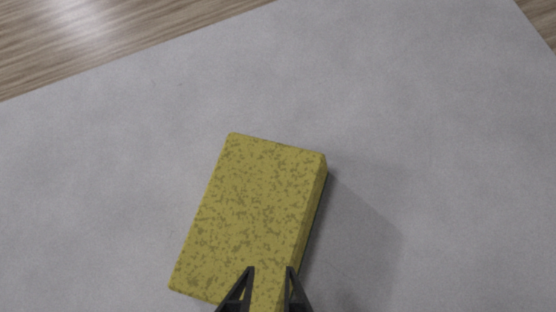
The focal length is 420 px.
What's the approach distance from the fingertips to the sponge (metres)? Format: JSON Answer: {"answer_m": 0.063}
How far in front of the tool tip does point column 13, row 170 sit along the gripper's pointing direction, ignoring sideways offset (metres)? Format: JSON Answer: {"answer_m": 0.143}
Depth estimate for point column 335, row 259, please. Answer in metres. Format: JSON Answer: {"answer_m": 0.263}
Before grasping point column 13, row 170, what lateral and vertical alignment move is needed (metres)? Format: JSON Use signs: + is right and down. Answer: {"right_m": -0.203, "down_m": -0.003}
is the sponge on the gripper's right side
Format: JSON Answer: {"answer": false}
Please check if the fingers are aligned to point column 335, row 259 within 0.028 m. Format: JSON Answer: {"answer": false}
